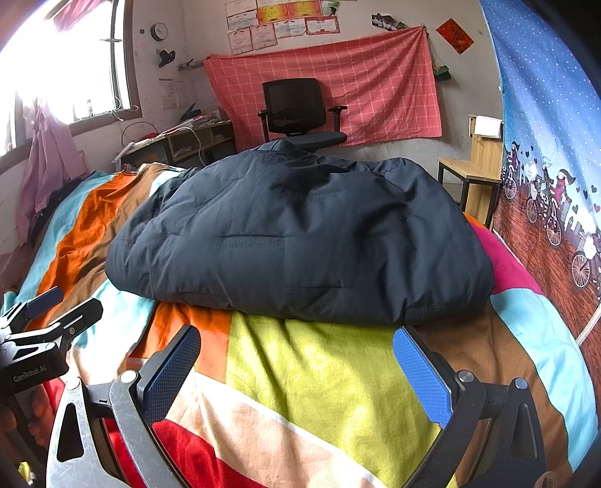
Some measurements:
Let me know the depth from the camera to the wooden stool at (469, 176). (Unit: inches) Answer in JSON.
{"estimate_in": 29.9}
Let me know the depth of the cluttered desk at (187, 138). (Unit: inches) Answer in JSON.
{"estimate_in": 40.7}
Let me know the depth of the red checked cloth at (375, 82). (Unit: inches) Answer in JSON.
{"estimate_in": 54.9}
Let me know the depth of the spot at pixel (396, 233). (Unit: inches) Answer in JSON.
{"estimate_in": 8.3}
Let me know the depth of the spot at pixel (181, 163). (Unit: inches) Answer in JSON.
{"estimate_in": 40.3}
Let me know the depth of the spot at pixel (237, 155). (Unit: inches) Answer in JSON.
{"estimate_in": 11.5}
